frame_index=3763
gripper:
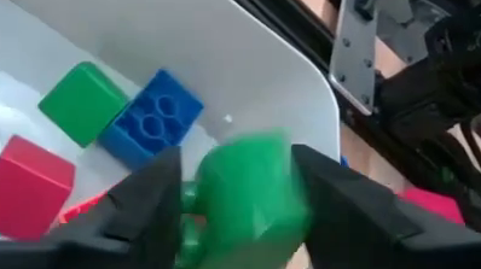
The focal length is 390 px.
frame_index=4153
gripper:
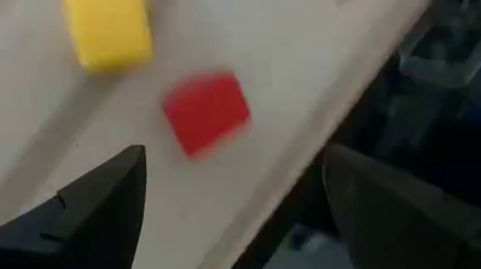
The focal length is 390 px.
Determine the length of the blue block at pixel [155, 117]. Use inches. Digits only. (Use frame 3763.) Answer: 2.0
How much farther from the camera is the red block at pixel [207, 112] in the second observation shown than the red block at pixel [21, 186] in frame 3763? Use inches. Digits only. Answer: 1.3
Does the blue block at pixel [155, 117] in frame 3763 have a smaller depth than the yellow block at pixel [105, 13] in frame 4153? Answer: no
